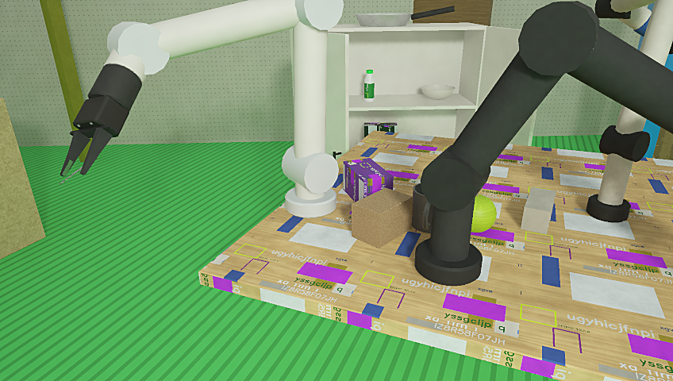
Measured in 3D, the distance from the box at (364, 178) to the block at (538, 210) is thirty-six centimetres.
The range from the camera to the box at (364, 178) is one hundred centimetres.
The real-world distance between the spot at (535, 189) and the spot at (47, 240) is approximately two hundred twenty-one centimetres.
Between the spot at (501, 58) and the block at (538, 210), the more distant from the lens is the spot at (501, 58).
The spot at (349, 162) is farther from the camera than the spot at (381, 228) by twenty-four centimetres.
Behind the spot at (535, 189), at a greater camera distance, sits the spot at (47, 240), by one hundred nineteen centimetres.
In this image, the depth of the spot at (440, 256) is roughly seventy-six centimetres.
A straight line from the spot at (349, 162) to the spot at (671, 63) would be two hundred five centimetres long.
